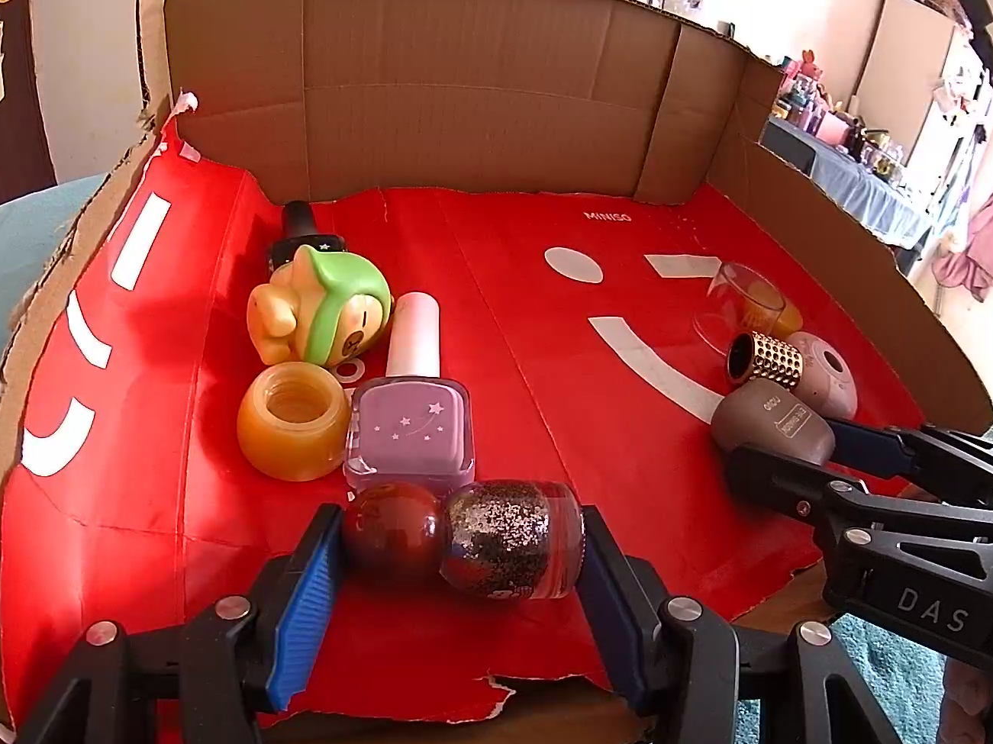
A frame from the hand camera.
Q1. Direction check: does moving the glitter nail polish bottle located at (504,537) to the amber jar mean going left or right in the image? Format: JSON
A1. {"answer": "left"}

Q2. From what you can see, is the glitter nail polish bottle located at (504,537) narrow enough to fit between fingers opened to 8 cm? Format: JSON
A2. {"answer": true}

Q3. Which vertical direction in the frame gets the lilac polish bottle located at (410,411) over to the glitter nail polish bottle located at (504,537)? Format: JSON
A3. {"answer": "down"}

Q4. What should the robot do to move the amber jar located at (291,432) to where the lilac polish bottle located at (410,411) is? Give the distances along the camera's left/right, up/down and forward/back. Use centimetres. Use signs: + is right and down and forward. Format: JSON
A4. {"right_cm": 3.2, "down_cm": -0.6, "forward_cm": 0.5}

